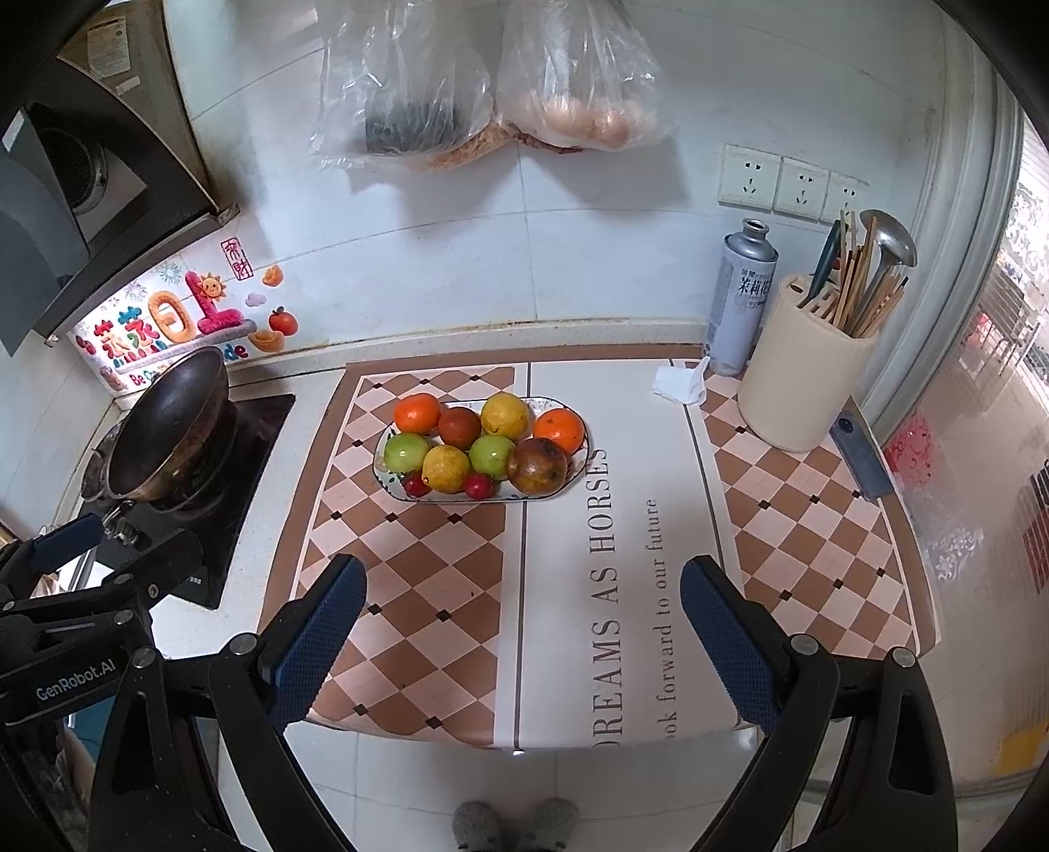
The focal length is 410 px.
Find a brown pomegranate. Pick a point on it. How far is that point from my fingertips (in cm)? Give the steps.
Where the fingertips would meet: at (525, 557), depth ≈ 12.9 cm
Brown pomegranate: at (538, 466), depth ≈ 42.9 cm
Ahead = object depth - fingertip depth = 42.9 - 12.9 = 30.0 cm
Right of the fingertips ≈ 1.6 cm
Down from the fingertips ≈ -1.4 cm
Straight-line distance = sqrt(ahead^2 + right^2 + down^2) = sqrt(30.0^2 + 1.6^2 + (-1.4)^2) = 30.1 cm
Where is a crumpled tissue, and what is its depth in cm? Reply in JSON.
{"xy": [682, 382], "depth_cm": 56.8}
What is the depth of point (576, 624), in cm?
39.2
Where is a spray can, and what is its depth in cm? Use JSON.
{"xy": [739, 295], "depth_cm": 47.1}
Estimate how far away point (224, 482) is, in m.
0.542
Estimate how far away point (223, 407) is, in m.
0.507
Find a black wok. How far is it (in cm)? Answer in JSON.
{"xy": [172, 423], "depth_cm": 55.5}
